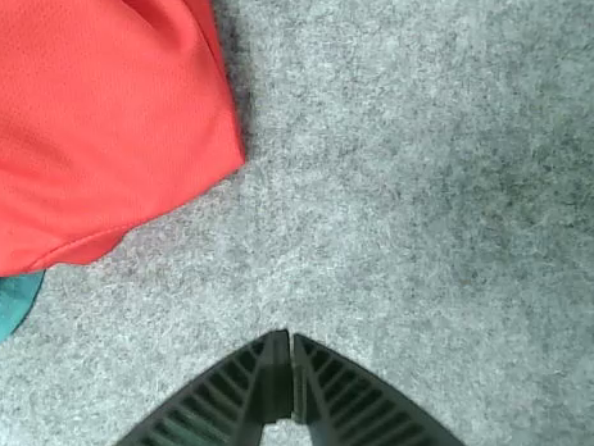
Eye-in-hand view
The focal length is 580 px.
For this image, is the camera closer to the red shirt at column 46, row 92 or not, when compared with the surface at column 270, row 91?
Yes
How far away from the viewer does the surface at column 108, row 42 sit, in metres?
0.183
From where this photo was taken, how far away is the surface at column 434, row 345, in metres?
0.209
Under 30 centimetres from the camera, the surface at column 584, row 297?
Yes
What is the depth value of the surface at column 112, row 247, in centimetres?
23.2
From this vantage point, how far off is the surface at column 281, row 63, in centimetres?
22.5
